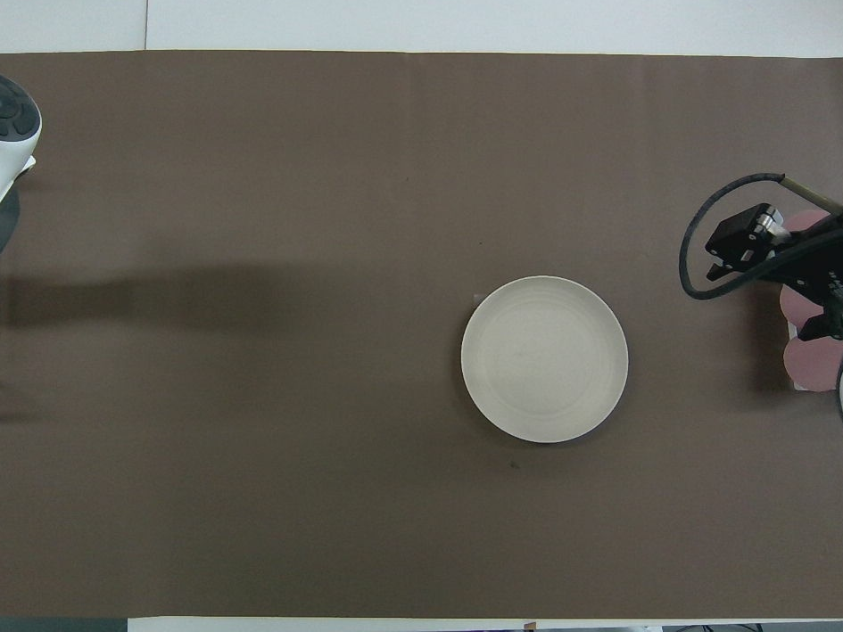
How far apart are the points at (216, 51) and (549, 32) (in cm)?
49.3
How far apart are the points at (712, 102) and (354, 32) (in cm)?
53.4
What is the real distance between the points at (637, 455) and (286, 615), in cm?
52.0
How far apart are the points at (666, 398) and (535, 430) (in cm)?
19.0
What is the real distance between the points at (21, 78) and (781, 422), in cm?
119.1
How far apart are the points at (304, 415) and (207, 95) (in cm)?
48.4
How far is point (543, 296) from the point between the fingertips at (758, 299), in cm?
33.7
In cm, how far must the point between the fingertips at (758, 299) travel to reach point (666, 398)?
34.1
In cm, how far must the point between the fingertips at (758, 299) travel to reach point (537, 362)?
34.2
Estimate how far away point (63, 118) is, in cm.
88.8
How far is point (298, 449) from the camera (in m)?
0.839
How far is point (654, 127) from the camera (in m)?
0.888
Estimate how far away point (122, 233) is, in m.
0.872
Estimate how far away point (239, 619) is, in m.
0.812
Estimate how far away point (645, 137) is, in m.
0.887
